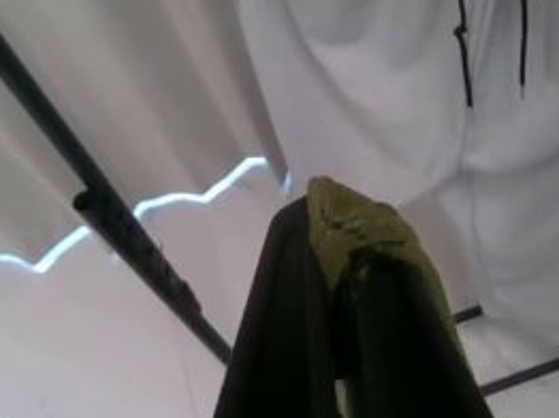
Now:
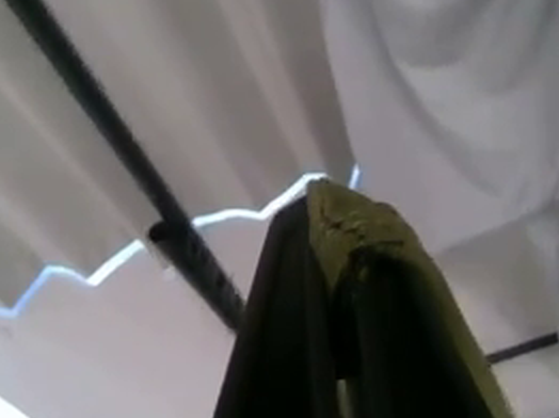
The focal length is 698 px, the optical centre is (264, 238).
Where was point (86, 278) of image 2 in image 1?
[33, 265]
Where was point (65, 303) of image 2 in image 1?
[12, 291]
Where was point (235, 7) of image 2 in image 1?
out of view
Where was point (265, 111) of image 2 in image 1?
[205, 97]
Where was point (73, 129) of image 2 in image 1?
[14, 115]
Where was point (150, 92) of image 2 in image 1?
[90, 79]
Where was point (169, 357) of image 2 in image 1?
[116, 340]
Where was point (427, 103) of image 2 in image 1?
[342, 77]
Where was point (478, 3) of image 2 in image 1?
out of view
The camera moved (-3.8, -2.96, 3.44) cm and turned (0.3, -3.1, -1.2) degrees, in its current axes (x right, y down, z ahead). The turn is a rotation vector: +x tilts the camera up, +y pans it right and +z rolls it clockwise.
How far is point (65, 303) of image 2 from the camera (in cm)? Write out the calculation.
In image 1: (12, 291)
Lens distortion: small
Without the rotation = (12, 291) rotated by (-0.3, 3.1, 1.2) degrees = (53, 289)
Shift in y = 289 - 303 = -14 px
Pixels from centre = 289 - 238 = 51 px
Depth = (focal length * move down - pixels from centre * move ahead) / shift = (698 * (-2.96) - 51 * 3.44) / (-14) = (-2066.08 - 175.44) / (-14) = -2241.52 / (-14) = 160.1 cm
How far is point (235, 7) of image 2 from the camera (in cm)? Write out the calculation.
In image 1: out of view, so can't triangulate
Depth ~ 117.5 cm
